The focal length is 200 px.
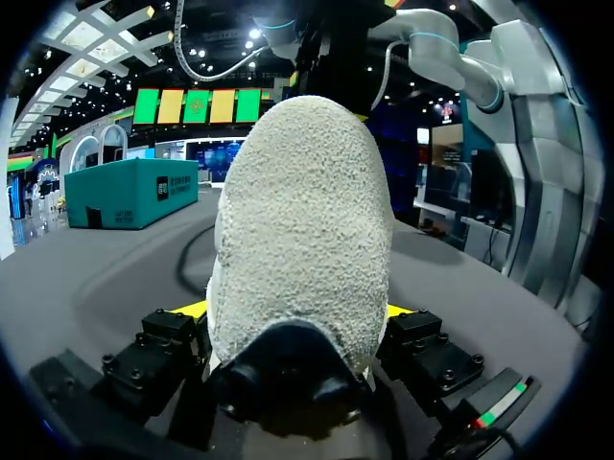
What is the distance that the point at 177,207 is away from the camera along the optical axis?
0.48 metres

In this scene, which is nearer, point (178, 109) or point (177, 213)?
point (177, 213)

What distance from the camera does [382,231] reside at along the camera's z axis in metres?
0.07

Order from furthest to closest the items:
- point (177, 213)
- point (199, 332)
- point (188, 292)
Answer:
point (177, 213) → point (188, 292) → point (199, 332)

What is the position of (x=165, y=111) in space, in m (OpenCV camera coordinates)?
(-3.796, -3.332, 4.136)

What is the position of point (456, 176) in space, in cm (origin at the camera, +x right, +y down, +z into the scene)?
(187.1, -61.5, 182.3)

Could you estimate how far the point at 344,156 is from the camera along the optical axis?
64 mm

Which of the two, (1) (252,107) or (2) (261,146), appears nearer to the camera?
(2) (261,146)

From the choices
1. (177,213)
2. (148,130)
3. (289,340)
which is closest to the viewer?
(289,340)

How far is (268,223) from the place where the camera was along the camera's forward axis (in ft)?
0.20

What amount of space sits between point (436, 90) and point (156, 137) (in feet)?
25.24

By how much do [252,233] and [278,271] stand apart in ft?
0.05

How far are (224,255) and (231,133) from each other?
20.304 ft

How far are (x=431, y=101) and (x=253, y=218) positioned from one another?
588.6cm

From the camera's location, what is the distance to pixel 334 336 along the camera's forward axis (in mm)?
58

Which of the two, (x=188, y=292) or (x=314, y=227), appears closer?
(x=314, y=227)

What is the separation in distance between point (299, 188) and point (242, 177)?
0.065ft

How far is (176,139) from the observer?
469.6cm

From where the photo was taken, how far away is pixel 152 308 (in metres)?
0.13

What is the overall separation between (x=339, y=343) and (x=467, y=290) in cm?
22.0

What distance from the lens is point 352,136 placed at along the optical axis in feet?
0.22

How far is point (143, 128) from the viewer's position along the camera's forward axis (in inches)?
160.30

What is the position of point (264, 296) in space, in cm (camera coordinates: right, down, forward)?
(-1.1, 2.1, 5.9)
